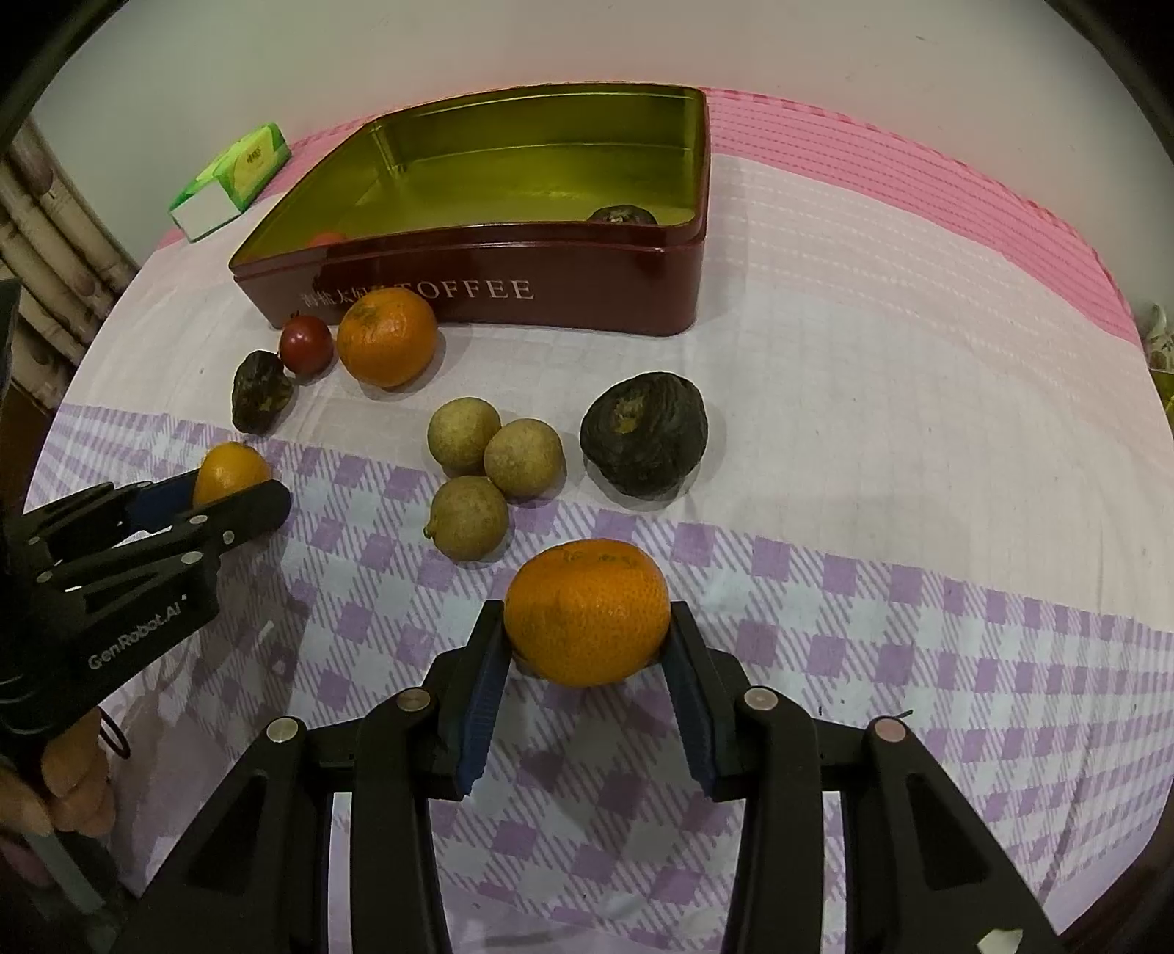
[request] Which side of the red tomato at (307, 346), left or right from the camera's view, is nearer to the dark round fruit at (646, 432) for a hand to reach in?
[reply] Right.
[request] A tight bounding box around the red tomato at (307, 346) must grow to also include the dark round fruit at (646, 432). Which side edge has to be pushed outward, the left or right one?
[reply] Right.
